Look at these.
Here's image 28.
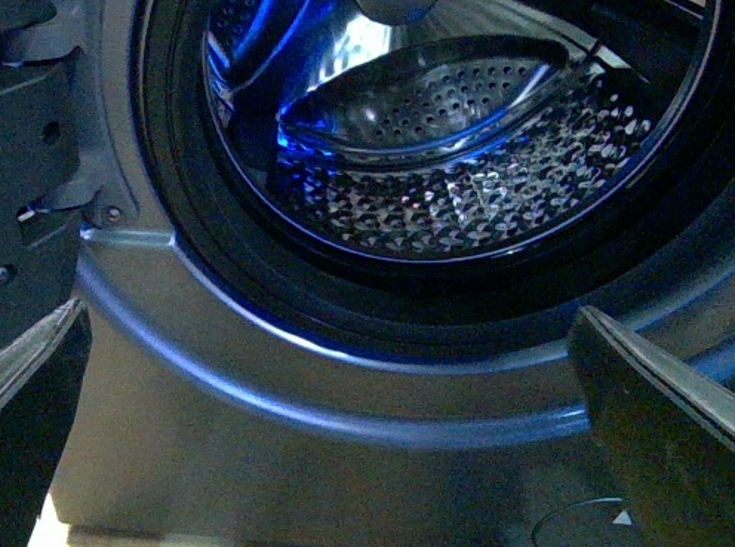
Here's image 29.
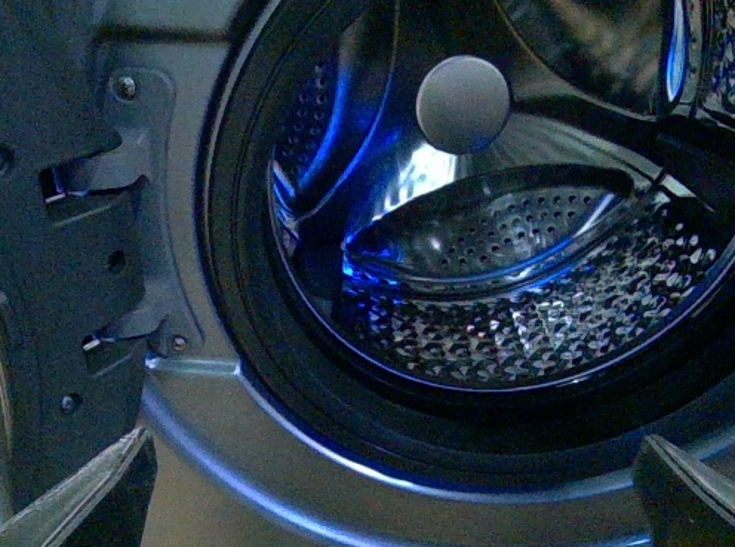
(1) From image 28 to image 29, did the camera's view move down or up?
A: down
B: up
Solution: B
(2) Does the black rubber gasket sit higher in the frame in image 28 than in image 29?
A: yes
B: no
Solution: A
